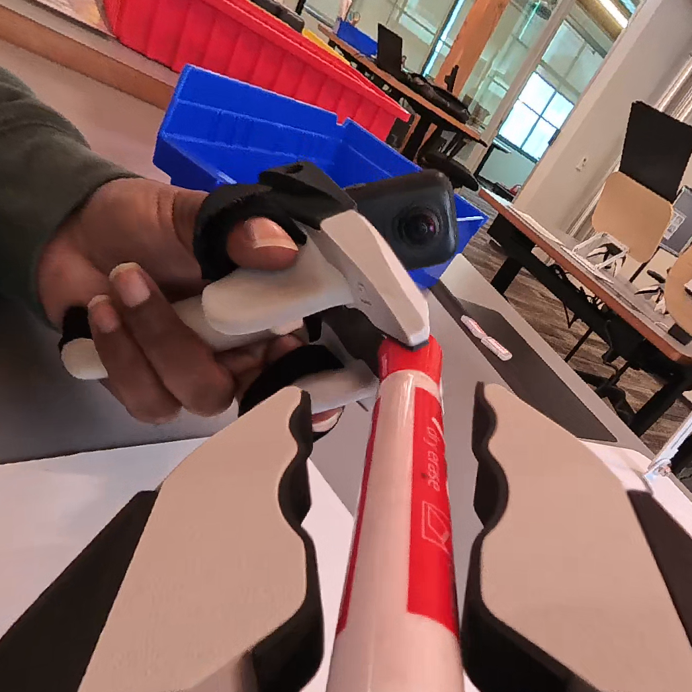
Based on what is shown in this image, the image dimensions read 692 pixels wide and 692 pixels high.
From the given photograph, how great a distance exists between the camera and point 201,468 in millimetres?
99

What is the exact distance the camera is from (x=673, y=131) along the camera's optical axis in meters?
1.789

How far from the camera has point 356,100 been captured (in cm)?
87.4

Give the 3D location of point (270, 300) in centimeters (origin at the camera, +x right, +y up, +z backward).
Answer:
(-2.1, 1.2, -16.5)

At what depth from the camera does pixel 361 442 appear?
329 mm

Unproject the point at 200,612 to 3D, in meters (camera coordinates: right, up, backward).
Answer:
(-0.019, -0.036, -0.069)

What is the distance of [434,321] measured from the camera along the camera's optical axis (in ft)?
1.902

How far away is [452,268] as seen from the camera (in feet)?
2.640

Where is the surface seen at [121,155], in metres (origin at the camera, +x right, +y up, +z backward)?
(-0.196, 0.162, -0.532)

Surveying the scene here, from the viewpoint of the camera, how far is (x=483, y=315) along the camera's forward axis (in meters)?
0.689

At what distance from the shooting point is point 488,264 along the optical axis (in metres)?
4.691

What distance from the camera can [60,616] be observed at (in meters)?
0.070
